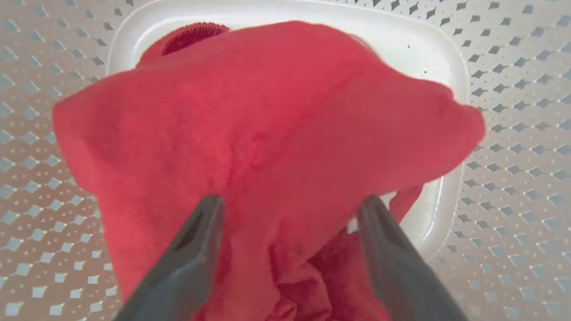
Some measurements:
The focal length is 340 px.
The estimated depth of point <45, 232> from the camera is 177 mm.
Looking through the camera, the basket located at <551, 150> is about 183 mm away.
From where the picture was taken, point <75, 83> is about 197 mm away.
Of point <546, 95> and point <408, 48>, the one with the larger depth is point <408, 48>.
